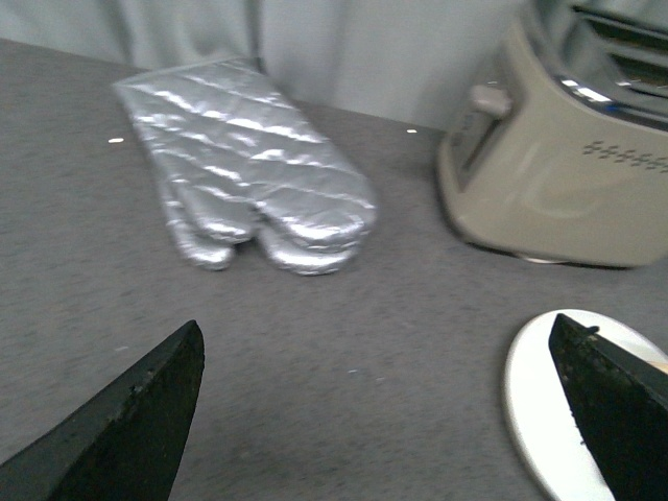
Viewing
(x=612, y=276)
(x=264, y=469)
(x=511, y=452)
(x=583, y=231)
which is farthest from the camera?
(x=612, y=276)

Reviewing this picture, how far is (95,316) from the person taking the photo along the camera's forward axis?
0.992ft

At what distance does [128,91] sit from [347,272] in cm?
27.4

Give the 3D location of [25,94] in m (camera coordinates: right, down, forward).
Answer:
(-0.313, -0.165, 0.419)

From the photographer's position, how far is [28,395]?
0.264m

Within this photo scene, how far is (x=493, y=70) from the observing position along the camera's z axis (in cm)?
36.5

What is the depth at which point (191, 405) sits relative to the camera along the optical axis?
0.304 feet

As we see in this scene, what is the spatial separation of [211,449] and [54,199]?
251 millimetres

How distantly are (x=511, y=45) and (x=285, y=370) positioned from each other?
1.042ft

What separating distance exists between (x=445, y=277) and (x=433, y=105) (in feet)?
0.748

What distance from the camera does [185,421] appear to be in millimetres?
90

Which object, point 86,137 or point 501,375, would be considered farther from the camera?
point 86,137

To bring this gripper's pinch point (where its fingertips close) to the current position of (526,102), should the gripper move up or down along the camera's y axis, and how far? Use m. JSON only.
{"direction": "up", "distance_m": 0.135}

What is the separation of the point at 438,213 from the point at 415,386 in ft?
0.647

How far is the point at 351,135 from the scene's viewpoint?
493 millimetres

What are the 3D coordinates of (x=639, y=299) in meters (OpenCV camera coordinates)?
(0.326, 0.045, 0.440)

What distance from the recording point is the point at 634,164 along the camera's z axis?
314mm

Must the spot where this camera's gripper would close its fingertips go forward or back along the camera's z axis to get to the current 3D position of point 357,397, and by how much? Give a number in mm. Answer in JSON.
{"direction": "forward", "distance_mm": 209}

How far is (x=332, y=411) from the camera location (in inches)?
11.85

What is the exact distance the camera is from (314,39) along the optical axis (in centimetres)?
43.9

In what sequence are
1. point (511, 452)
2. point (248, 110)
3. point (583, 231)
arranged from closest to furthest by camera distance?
point (511, 452)
point (583, 231)
point (248, 110)

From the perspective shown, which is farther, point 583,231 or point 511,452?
point 583,231

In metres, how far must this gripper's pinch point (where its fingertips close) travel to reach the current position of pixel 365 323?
0.252

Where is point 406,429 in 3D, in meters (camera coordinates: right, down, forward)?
(0.054, 0.127, 0.305)

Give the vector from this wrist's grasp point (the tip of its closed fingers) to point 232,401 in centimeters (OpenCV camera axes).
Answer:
(-8.1, 8.2, 18.7)

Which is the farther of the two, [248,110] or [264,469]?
[248,110]

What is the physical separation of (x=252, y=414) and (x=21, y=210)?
25.5 centimetres
